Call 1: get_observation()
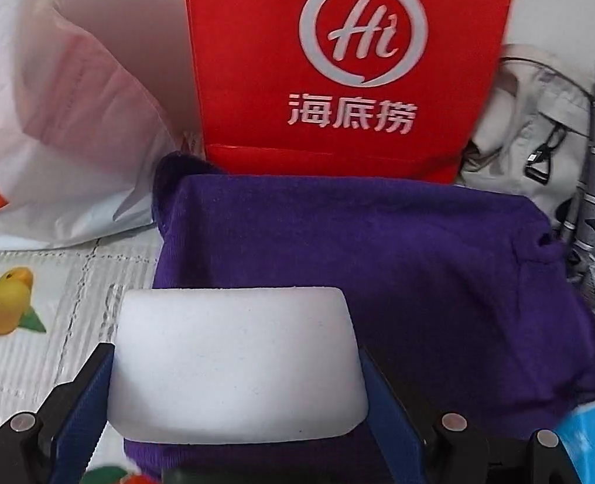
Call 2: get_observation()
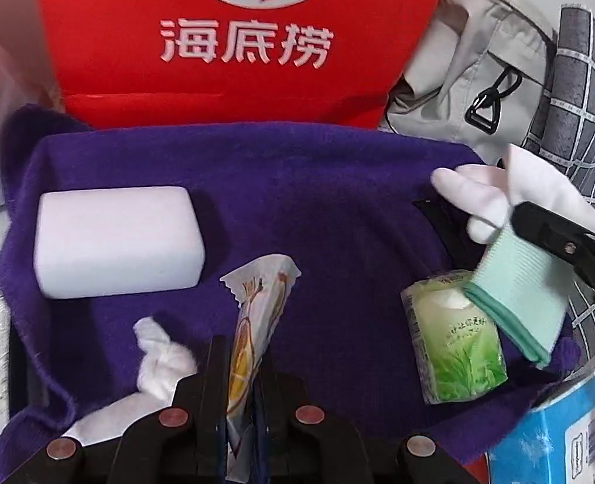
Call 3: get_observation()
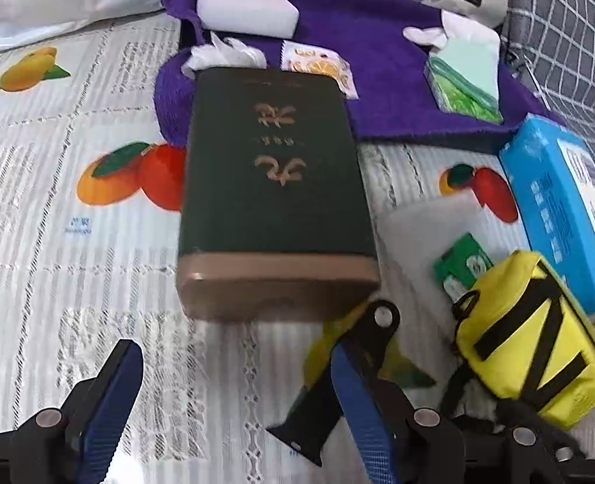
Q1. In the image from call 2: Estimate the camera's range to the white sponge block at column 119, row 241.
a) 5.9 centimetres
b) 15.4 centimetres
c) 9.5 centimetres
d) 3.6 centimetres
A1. b

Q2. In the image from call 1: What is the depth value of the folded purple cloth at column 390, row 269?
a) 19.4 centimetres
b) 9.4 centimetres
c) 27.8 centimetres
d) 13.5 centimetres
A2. c

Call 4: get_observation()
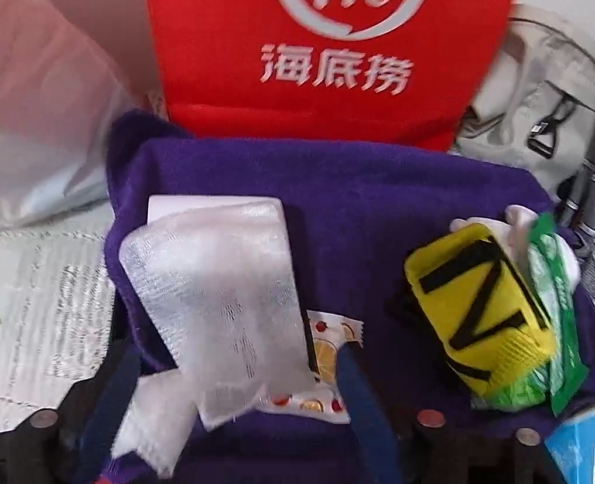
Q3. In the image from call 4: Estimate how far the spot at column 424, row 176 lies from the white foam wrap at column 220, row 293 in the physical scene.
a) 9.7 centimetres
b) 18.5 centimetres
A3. b

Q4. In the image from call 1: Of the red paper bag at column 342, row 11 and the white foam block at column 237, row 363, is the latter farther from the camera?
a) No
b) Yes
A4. a

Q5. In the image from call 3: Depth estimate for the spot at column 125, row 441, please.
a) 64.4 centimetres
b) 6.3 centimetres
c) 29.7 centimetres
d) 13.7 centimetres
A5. d

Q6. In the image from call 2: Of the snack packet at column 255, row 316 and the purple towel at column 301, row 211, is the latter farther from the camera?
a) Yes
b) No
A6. a

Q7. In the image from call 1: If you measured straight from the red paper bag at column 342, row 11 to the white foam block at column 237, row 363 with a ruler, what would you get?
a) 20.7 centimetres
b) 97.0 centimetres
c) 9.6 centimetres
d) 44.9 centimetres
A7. a

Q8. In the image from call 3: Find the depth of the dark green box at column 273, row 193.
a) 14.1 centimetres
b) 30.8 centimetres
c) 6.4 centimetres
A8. a

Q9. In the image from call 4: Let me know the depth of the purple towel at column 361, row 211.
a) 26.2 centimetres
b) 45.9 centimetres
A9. a

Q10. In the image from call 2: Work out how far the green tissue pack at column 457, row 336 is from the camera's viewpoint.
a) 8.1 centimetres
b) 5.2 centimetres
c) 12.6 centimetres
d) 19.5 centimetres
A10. d

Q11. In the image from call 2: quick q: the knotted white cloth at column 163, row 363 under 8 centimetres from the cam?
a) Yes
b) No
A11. b

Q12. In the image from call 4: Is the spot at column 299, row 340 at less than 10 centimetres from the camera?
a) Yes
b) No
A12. b

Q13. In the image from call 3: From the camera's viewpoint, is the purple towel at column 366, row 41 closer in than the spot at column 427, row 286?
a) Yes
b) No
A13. b

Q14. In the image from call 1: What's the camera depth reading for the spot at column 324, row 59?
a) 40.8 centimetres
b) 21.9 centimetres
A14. b

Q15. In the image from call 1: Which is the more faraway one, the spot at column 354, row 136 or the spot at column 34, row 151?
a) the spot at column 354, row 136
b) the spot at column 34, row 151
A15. a

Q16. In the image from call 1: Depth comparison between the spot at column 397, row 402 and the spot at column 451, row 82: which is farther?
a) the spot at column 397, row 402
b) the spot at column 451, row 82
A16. b

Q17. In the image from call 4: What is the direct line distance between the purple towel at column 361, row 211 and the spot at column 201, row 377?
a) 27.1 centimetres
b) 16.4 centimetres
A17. b

